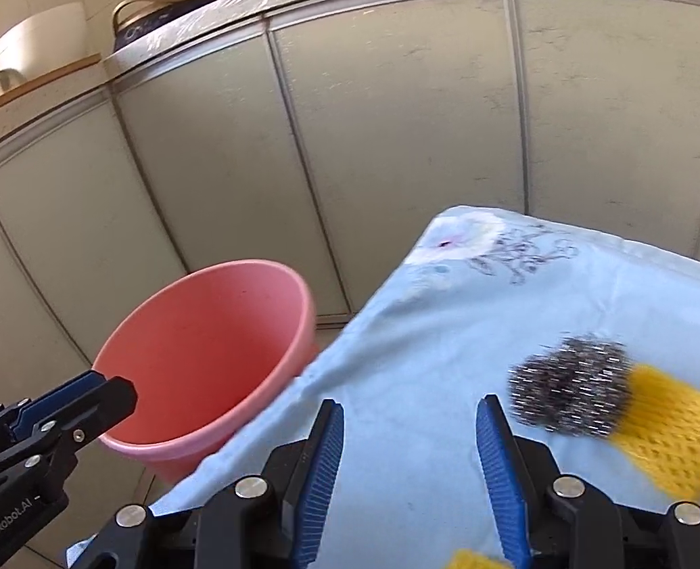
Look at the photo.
**Pick the nearer of the spot at pixel <426, 270> and the spot at pixel <196, 212>.**
the spot at pixel <426, 270>

**need distance the spot at pixel <563, 554> to the spot at pixel <196, 212>
Use inches.**
36.9 inches

**The spot at pixel <176, 408> closer than 30 inches to the lens?**
yes

**Estimate how far the spot at pixel <467, 81> lies from the spot at pixel <426, 270> in the physical scene. Use inches.**
17.9 inches

**Judge whether the spot at pixel <266, 339> lies more than 30 inches away from the camera.**
no

**Would you say the spot at pixel <536, 377> sits under 20 inches away from the camera?**
yes

